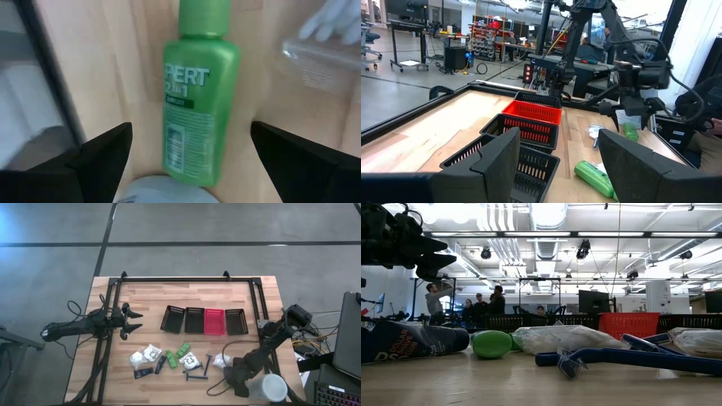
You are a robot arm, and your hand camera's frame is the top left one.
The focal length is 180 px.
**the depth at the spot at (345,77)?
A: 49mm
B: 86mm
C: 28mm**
B: 86mm

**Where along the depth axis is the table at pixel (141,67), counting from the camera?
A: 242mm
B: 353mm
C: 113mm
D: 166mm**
C: 113mm

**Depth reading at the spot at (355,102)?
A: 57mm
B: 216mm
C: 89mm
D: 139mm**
C: 89mm

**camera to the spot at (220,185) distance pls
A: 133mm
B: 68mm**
A: 133mm

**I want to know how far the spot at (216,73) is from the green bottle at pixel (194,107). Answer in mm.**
19mm.

